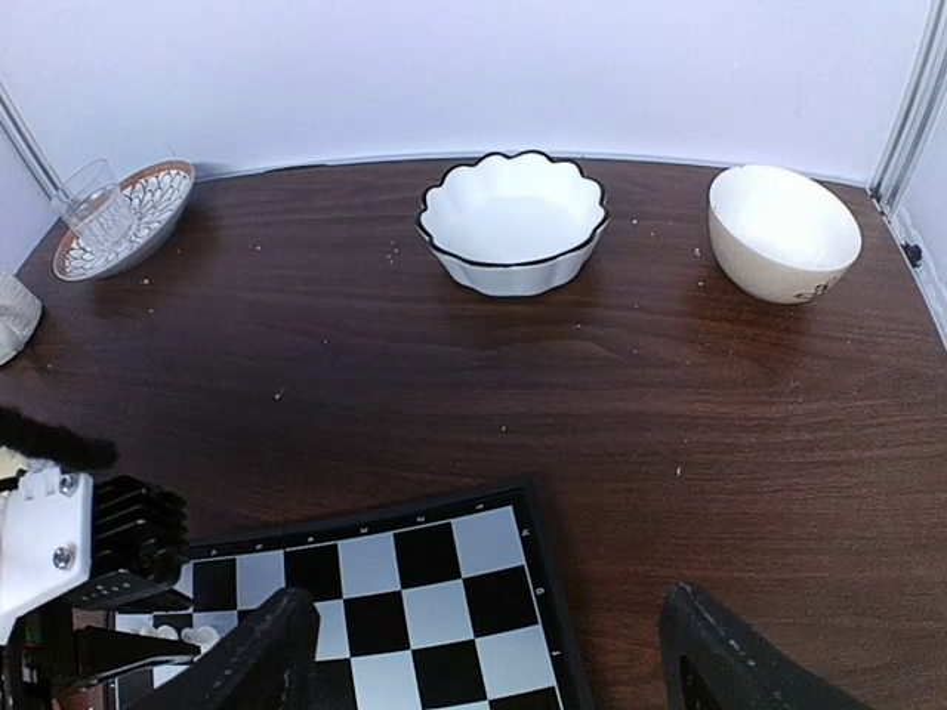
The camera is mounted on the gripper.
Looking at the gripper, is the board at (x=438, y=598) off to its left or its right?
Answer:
Left
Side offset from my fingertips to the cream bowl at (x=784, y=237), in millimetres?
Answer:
Right by 237 mm
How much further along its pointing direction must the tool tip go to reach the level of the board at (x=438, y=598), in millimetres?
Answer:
97 mm
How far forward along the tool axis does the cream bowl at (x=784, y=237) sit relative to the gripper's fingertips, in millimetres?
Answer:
286 mm
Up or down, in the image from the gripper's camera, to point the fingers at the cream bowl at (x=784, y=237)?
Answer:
Up
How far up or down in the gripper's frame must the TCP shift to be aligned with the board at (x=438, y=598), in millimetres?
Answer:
Down by 116 mm
